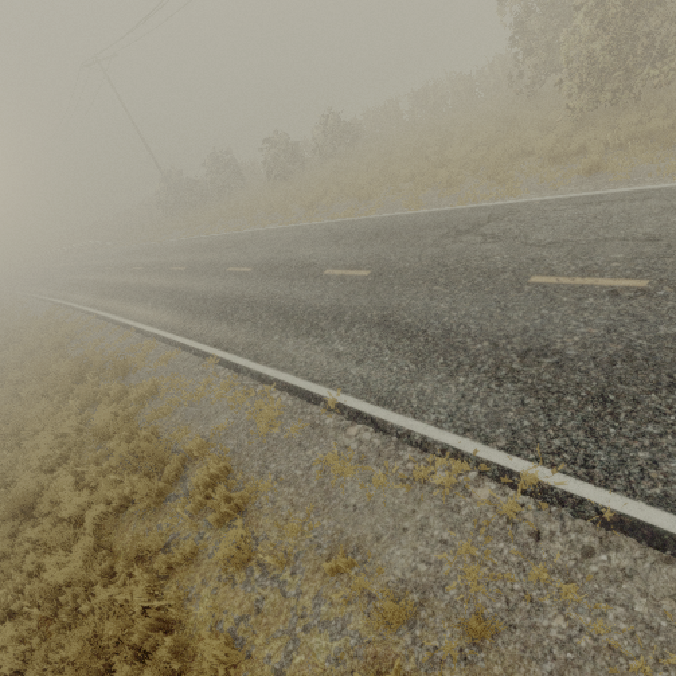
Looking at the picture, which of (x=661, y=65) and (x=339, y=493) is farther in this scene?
(x=661, y=65)

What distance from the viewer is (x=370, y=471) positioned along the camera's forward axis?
599cm

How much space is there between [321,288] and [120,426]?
5.75 meters

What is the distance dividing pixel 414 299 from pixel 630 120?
8.30m

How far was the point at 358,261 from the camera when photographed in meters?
11.8

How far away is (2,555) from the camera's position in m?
7.66

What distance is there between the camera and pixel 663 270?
21.3ft

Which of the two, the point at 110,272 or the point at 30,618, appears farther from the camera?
the point at 110,272

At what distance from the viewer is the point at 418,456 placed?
5.82 metres

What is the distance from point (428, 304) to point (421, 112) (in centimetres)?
2592

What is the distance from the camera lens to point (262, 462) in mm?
7058

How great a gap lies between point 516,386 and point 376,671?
12.4 feet

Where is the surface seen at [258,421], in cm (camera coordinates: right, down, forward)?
(-148, 156, 789)

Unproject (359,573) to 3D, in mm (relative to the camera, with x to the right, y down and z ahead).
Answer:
(246, 2717, 4813)

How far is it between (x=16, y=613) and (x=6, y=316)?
95.1ft

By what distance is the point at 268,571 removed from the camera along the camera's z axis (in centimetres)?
531

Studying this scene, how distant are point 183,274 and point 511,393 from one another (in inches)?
635

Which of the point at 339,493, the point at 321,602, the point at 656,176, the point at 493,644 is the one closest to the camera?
the point at 493,644

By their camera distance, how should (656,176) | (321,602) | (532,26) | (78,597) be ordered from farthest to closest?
(532,26) > (656,176) > (78,597) > (321,602)

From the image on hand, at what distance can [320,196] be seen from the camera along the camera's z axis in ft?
65.9

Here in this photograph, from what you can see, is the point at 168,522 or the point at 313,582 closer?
the point at 313,582

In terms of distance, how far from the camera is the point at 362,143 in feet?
92.4
